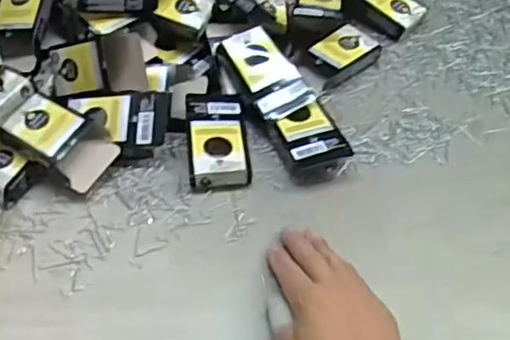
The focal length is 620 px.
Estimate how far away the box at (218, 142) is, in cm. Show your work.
Endpoints: (215, 94), (221, 188)
Physical size: about 8.8 cm
Size in the image = sqrt((221 - 215)^2 + (188 - 94)^2) = 94 px
Depth = focal length * physical size / size in the image = 620 * 8.8 / 94 = 58.0 cm
